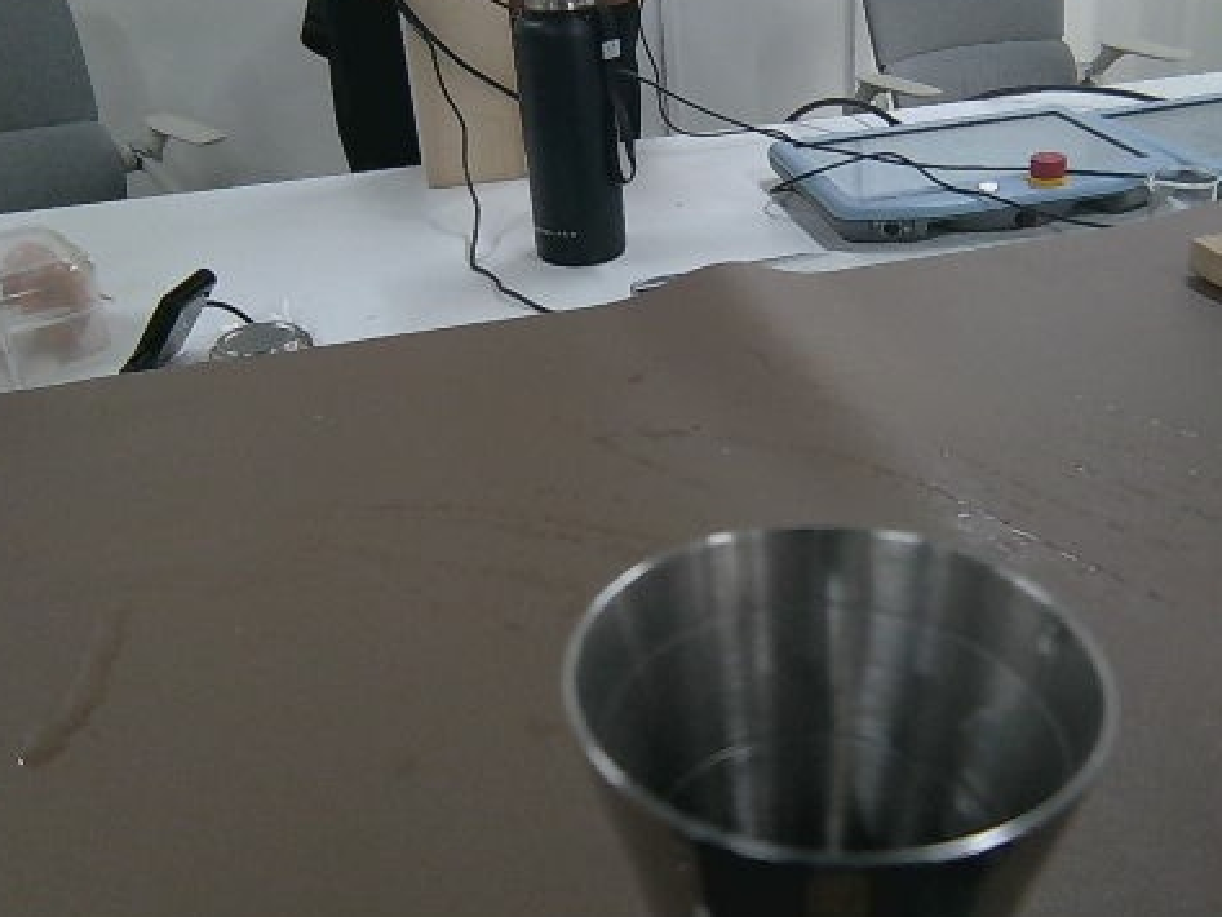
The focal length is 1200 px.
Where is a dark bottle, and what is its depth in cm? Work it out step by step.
Location: (569, 130)
Endpoints: (523, 111), (610, 102)
Size in the image = sqrt((610 - 523)**2 + (111 - 102)**2) = 87 px
True size ~ 6.5 cm
Depth = focal length * true size / size in the image = 1200 * 6.5 / 87 = 89.7 cm
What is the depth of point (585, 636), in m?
0.191
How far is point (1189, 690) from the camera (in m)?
0.311
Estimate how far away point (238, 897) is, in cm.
26.4
